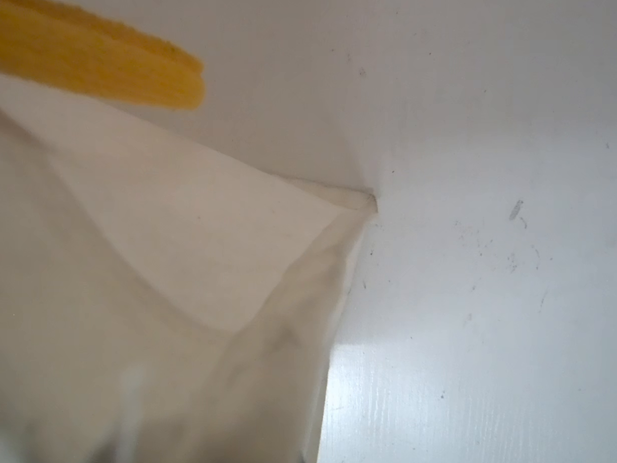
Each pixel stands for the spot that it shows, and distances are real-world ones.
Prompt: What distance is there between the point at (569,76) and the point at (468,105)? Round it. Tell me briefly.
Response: Around 6 centimeters.

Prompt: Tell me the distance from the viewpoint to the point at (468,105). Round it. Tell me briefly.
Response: Roughly 25 centimeters from the viewpoint.

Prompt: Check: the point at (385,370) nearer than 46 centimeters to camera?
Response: Yes

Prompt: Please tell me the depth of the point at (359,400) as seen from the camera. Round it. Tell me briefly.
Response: Close to 26 centimeters.

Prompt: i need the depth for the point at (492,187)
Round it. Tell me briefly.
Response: Maybe 25 centimeters.

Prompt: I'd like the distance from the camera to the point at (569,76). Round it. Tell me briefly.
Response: 25 centimeters or so.

